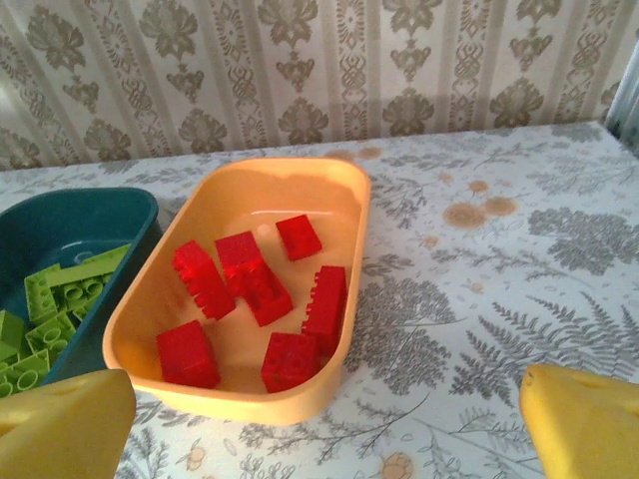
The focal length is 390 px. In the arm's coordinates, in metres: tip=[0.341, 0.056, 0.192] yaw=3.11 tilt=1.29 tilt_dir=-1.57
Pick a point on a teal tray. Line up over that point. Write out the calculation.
Teal tray: at (70, 215)
Going straight down, the gripper lands: below the image
Gap right in the image ≈ -0.273 m
Gap up in the image ≈ 0.271 m
Image right, in the arm's axes = (cos(yaw), sin(yaw)) = (cos(3.11), sin(3.11)) = (-1.000, 0.032)
Image up, in the arm's axes = (-sin(yaw), cos(yaw)) = (-0.032, -1.000)
Move = gap right * image right + gap up * image up = -0.273 * (-1.000, 0.032) + 0.271 * (-0.032, -1.000) = (0.264, -0.280) m
Target = tip + move = (0.341, 0.056) + (0.264, -0.280) = (0.605, -0.224) m
Length of the move = sqrt(0.264^2 + (-0.280)^2) = 0.385 m
Lined up already (within 0.02 m)? 0.385 >= 0.02, so no
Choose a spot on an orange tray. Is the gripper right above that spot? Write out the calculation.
Orange tray: at (240, 404)
Going straight down, the gripper lands: below the image
Gap right in the image ≈ -0.059 m
Gap up in the image ≈ 0.054 m
Image right, in the arm's axes = (cos(yaw), sin(yaw)) = (cos(3.11), sin(3.11)) = (-1.000, 0.032)
Image up, in the arm's axes = (-sin(yaw), cos(yaw)) = (-0.032, -1.000)
Move = gap right * image right + gap up * image up = -0.059 * (-1.000, 0.032) + 0.054 * (-0.032, -1.000) = (0.057, -0.056) m
Target = tip + move = (0.341, 0.056) + (0.057, -0.056) = (0.398, 0.000) m
Length of the move = sqrt(0.057^2 + (-0.056)^2) = 0.080 m
Lined up (within 0.02 m)? 0.080 >= 0.02, so no
